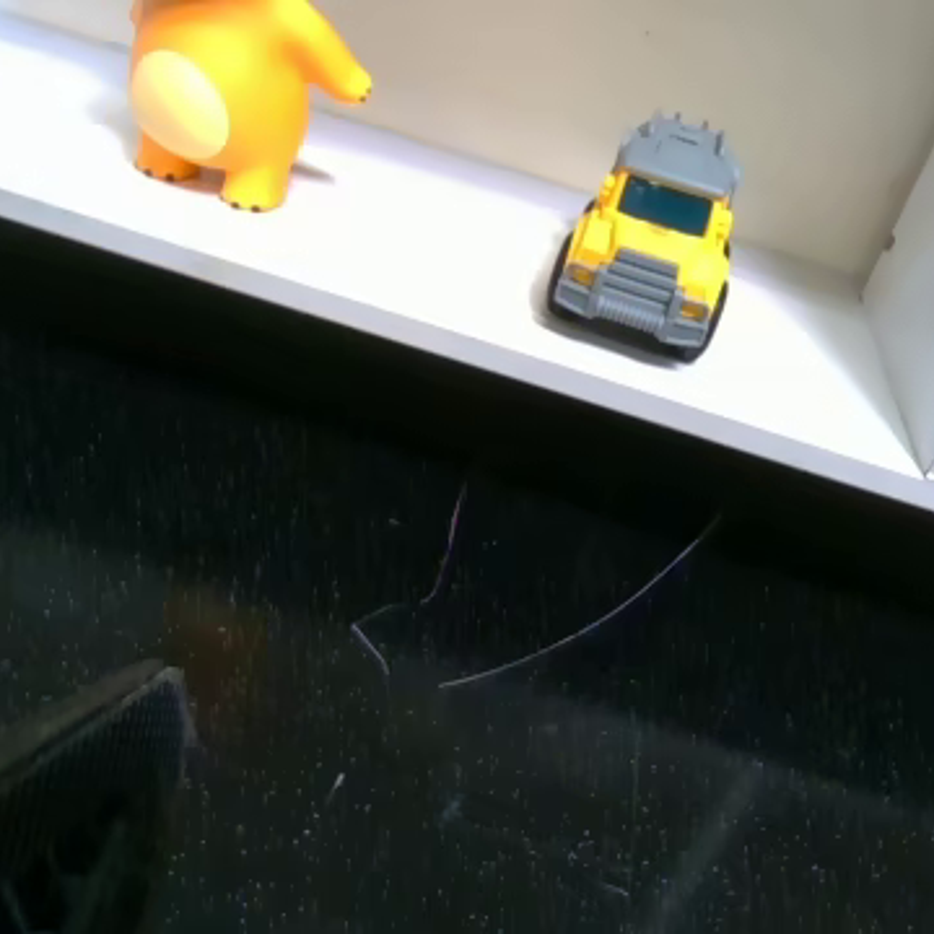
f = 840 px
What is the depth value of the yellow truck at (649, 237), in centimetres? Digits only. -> 29.3
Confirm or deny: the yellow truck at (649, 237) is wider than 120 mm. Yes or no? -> no
